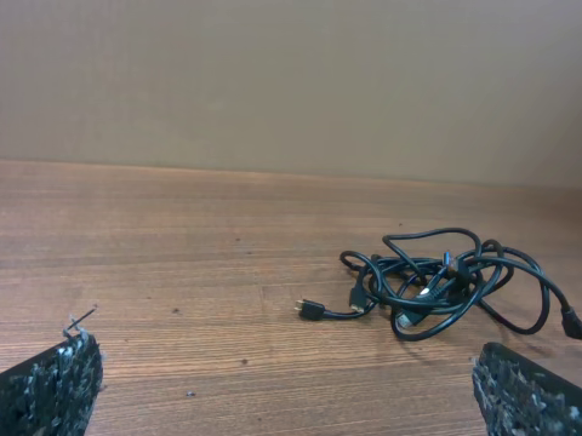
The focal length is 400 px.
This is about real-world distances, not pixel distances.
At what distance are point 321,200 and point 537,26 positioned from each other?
428 mm

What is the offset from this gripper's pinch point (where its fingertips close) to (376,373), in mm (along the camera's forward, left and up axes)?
(219, -69, -91)

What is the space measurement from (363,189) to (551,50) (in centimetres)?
37.3

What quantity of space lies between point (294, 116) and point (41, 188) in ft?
1.170

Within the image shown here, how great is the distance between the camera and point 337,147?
0.640 m

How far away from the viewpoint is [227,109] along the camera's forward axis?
579mm

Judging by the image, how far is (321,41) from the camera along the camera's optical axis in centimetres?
55.2

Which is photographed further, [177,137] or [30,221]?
[177,137]

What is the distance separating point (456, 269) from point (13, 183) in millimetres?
529

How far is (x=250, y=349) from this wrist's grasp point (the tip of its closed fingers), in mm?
238

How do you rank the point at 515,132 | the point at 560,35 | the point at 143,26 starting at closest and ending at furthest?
1. the point at 143,26
2. the point at 560,35
3. the point at 515,132

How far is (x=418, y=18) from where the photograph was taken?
0.558 meters

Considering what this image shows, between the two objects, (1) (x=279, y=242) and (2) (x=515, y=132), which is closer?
(1) (x=279, y=242)

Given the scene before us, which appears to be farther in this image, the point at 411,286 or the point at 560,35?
the point at 560,35

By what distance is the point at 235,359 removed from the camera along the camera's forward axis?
0.309 meters

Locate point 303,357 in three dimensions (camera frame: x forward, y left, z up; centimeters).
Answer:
(31.9, -1.0, -11.4)

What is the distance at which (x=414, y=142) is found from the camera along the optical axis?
660mm

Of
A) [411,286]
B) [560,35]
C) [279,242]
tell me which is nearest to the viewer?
[411,286]

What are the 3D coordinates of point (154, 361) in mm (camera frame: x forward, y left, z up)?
(297, 103, -109)

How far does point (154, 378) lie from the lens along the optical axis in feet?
0.929

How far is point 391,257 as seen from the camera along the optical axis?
0.433 meters

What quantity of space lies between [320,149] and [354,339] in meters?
0.365

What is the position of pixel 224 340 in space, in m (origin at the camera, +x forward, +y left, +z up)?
(0.323, 0.054, -0.101)

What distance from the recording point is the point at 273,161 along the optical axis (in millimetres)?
633

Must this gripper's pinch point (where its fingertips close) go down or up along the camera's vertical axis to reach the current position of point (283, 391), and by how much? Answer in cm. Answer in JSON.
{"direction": "down", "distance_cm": 9.4}

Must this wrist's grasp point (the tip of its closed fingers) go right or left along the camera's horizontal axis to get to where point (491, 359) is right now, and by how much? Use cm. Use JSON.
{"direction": "right", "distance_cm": 4.6}

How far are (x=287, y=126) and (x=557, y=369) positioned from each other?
45.2cm
